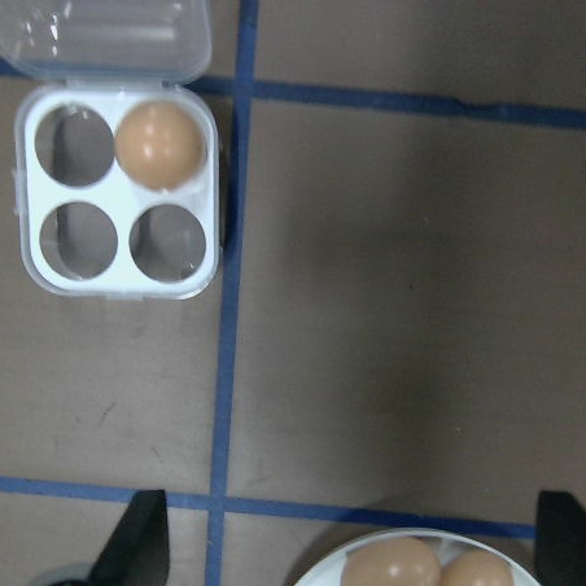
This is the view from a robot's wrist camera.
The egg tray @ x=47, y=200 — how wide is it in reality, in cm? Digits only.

10.2

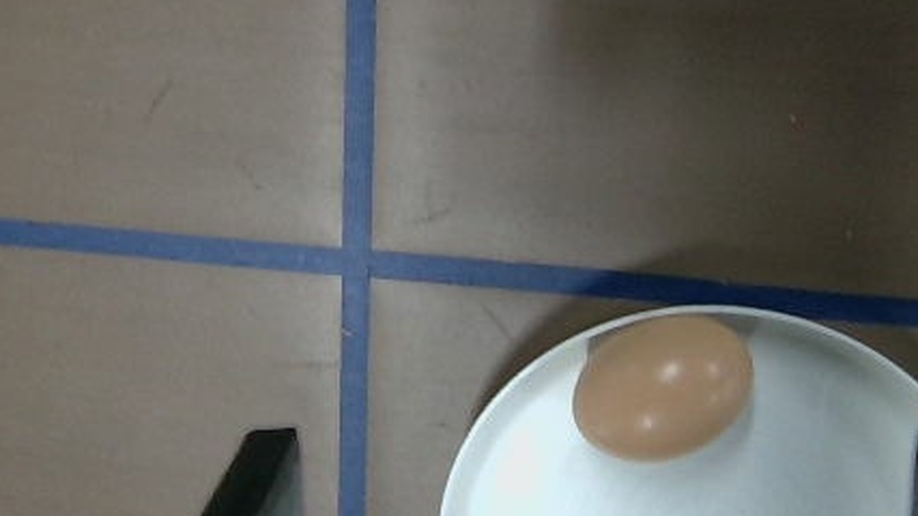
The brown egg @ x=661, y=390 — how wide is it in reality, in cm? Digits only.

5.3

